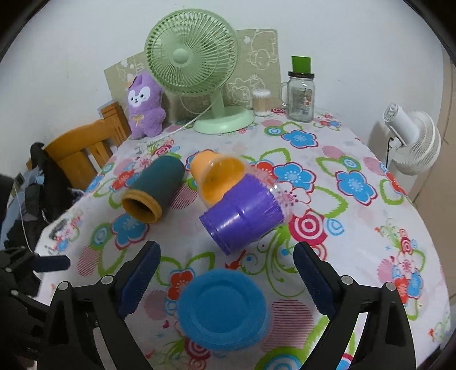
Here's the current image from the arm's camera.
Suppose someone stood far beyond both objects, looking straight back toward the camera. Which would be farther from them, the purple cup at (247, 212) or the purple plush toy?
the purple cup
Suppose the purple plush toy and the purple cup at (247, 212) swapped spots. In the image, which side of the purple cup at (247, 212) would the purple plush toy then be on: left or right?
right
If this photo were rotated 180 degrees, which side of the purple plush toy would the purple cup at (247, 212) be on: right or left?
left
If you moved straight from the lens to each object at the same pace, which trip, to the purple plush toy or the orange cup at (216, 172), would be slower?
the purple plush toy
